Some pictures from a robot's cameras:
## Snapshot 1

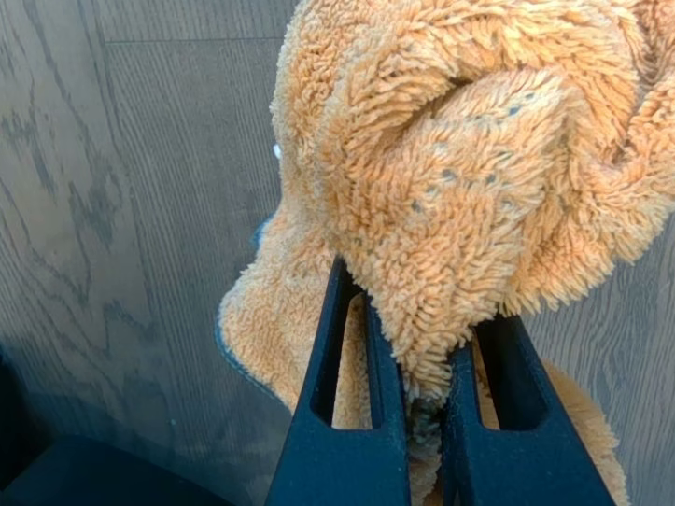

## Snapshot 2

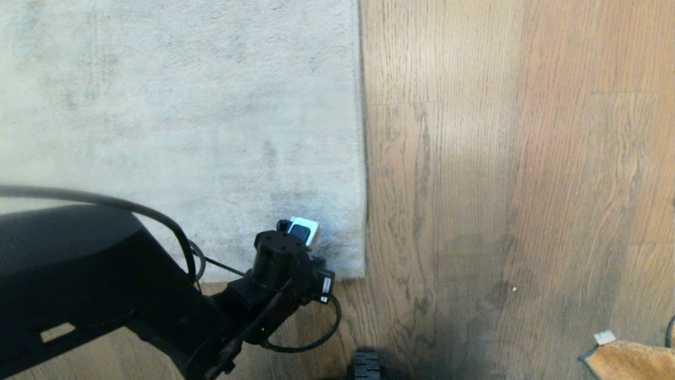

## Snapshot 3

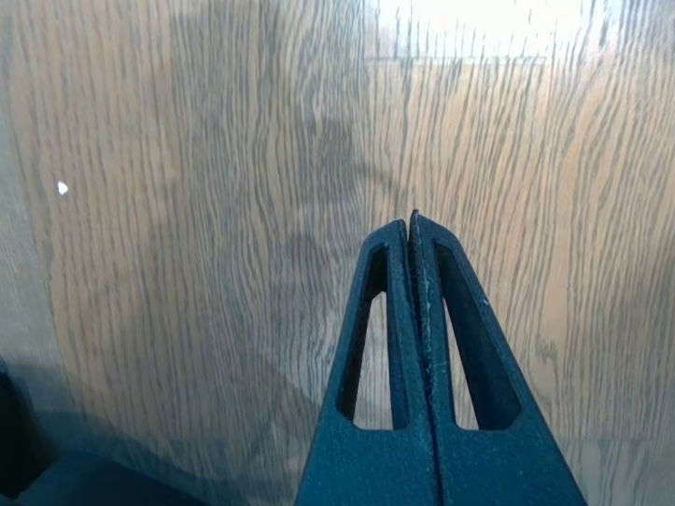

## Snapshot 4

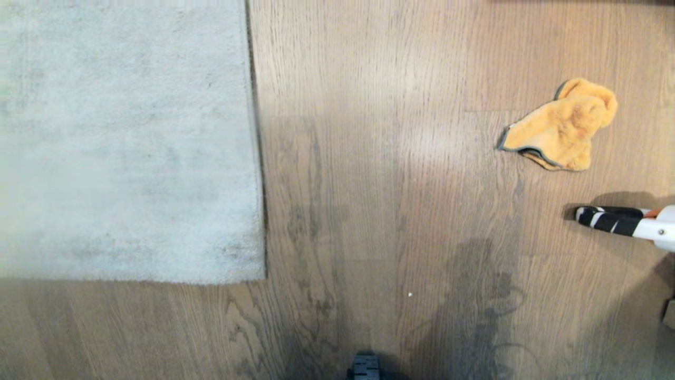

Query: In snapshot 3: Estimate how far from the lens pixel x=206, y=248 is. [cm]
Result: It's 45.9 centimeters away.
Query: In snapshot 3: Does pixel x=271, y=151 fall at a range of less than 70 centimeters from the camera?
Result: yes
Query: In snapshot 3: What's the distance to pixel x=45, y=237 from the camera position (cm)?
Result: Close to 46.2 centimeters.
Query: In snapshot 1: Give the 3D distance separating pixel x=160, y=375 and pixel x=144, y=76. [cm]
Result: Roughly 24.0 centimeters.
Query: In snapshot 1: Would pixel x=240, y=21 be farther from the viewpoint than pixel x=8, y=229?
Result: no
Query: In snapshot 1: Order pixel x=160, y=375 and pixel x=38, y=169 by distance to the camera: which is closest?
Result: Pixel x=38, y=169 is closest.
